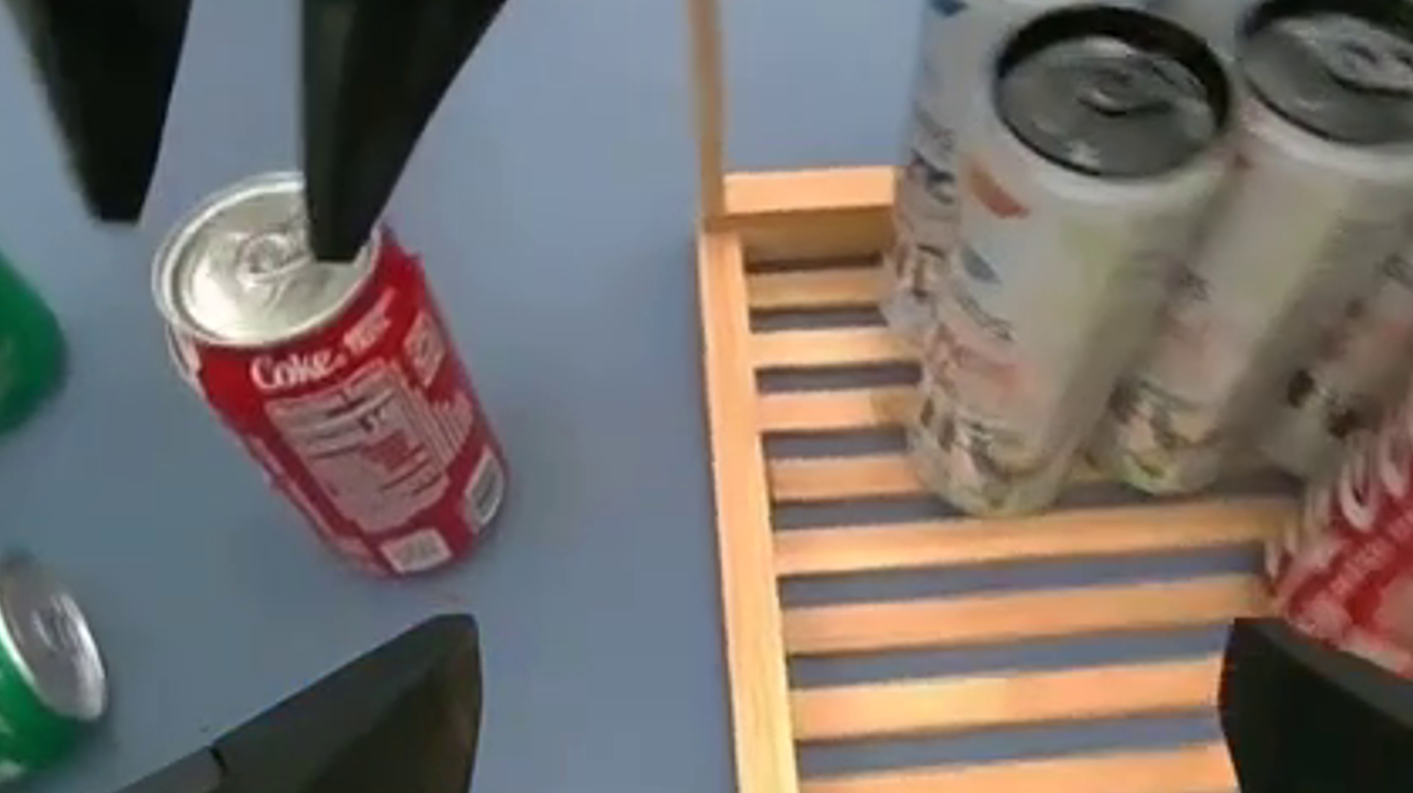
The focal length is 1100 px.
Not the length, the width: how wide is the red Coca-Cola can located at column 311, row 339 in meters? Digits only.
Answer:
0.060
In the real world, how long is the red Coca-Cola can located at column 311, row 339 in meters? Digits only.
Answer:
0.125
Where along the depth axis is the red Coca-Cola can located at column 311, row 339, counting from the camera in meters? Digits only.
Answer:
0.254
